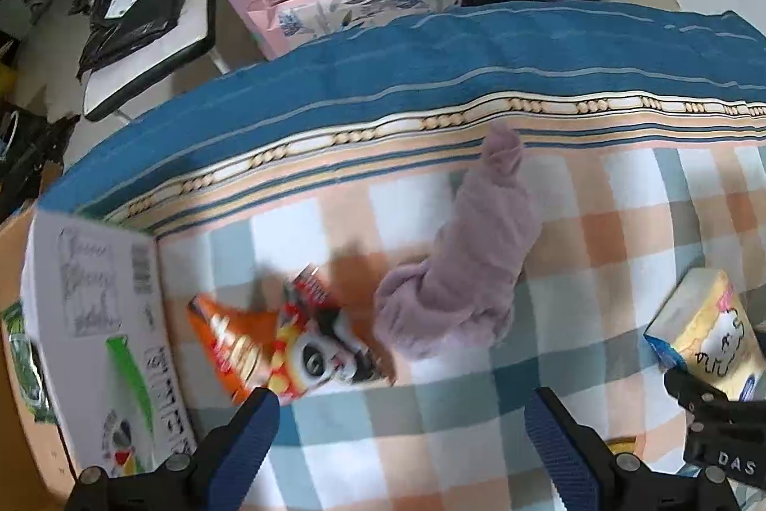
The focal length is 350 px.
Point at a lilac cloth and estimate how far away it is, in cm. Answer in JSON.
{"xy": [465, 270], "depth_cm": 14.8}
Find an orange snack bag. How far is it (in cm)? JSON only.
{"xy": [239, 340], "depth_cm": 14.3}
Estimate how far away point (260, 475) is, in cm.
17.9
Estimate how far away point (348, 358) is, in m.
0.156
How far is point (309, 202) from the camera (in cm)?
17.6
